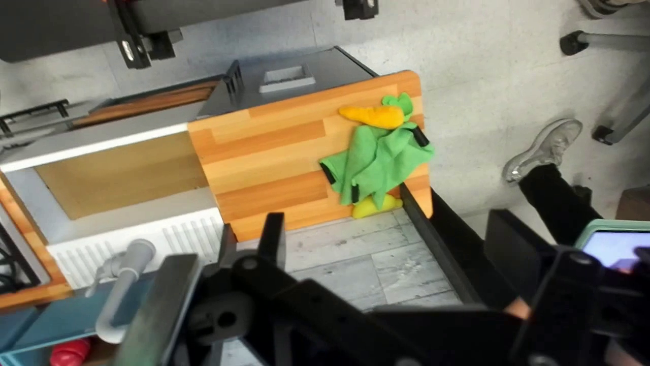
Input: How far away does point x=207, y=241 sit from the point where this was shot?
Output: Depth: 71.7cm.
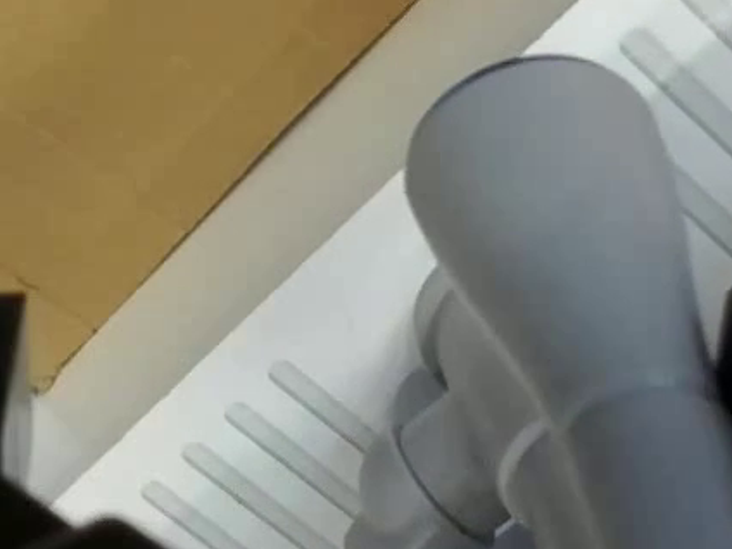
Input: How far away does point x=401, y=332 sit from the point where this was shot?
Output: Depth: 35.7cm.
